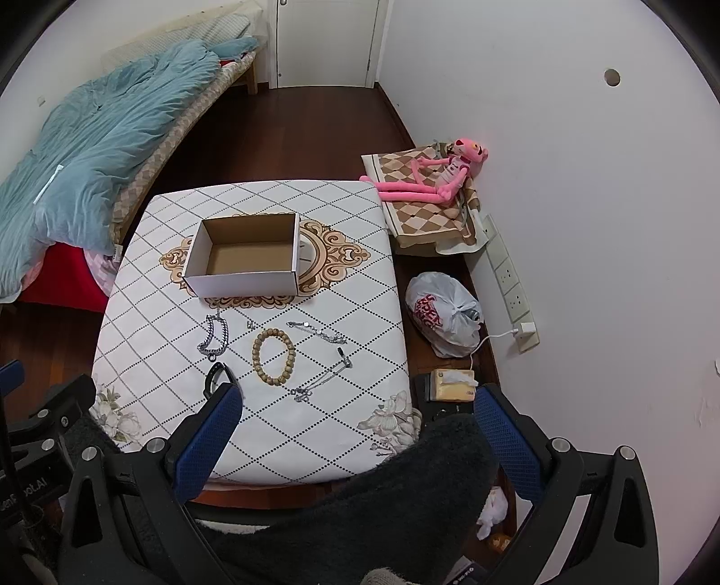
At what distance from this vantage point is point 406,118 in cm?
141.4

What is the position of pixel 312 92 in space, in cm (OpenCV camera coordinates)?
(-39.0, -181.2, 181.7)

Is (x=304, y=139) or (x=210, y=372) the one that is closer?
(x=210, y=372)

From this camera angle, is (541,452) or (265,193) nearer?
(541,452)

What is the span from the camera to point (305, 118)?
5.087ft

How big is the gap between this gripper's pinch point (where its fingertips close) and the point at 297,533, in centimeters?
28.6

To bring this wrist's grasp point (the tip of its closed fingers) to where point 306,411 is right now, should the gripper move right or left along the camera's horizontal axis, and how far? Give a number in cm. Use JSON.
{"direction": "left", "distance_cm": 7.3}

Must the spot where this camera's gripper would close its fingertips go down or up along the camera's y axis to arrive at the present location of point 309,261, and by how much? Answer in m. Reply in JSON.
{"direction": "up", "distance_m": 0.114}

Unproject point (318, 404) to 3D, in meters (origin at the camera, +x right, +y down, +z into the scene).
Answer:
(-0.055, 0.138, 0.369)

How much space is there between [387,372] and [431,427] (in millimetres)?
105

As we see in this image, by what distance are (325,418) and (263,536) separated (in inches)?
7.74

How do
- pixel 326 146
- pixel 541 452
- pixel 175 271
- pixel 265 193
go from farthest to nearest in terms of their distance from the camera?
pixel 326 146 > pixel 265 193 > pixel 175 271 > pixel 541 452

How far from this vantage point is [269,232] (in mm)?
462

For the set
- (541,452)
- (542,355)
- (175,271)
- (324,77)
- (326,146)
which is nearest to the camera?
(541,452)

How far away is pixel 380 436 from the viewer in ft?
1.170

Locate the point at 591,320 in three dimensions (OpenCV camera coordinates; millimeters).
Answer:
(499, 32, 436)

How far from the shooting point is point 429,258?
1.028 meters

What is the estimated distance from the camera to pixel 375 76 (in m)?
1.834

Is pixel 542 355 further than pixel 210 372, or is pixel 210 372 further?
pixel 542 355

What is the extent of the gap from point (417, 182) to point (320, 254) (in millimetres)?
648

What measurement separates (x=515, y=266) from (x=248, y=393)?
28.87 inches

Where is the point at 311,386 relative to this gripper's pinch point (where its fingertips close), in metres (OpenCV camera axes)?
(-0.067, 0.078, 0.250)

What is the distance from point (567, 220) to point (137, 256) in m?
0.947

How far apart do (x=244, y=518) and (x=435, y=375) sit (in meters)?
0.631

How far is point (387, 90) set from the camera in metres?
1.692

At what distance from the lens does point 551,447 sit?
0.202 ft

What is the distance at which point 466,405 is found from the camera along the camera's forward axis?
2.553 feet
